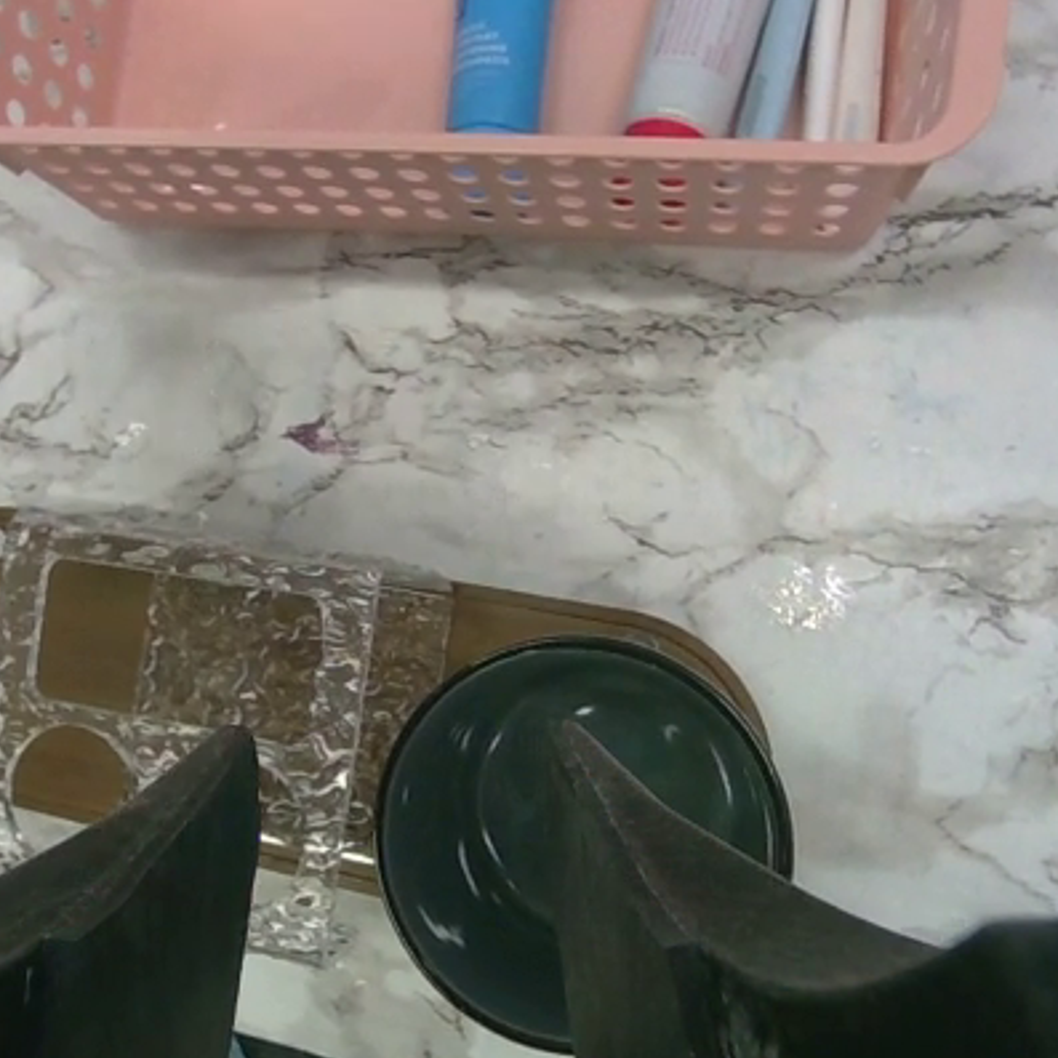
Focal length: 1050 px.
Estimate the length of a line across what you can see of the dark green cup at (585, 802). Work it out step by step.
Physical span ~ 8.9 cm
Edge pixels: (406, 947), (720, 694)
Span in pixels = sqrt((720 - 406)**2 + (947 - 694)**2) = 403 px
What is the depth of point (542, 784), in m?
0.310
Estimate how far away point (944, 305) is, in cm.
32.1
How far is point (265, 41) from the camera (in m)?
0.373
